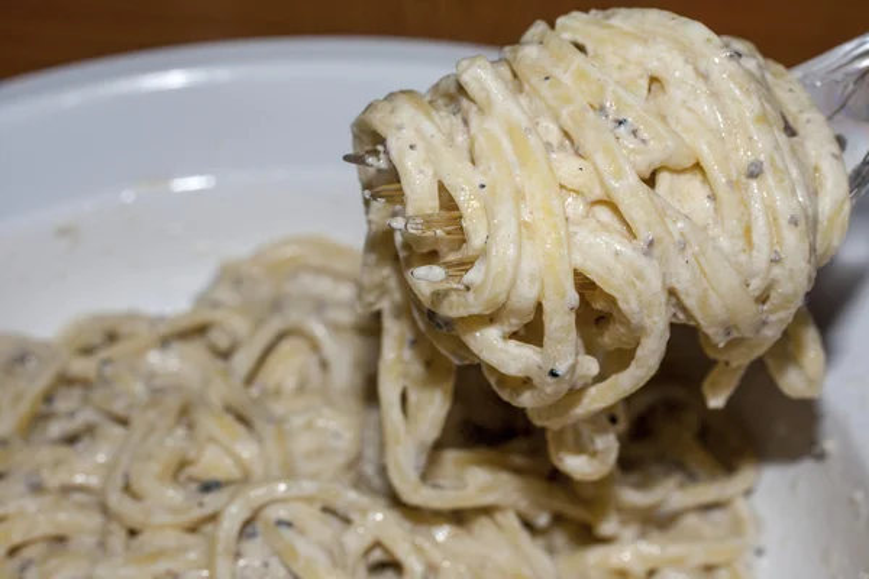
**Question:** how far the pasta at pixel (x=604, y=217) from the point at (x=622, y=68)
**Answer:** 2.2 cm

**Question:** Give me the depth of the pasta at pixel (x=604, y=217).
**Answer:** 22.4 cm

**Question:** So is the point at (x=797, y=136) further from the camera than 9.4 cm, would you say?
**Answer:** yes

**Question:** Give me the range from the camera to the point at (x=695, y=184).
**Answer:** 22.7 cm

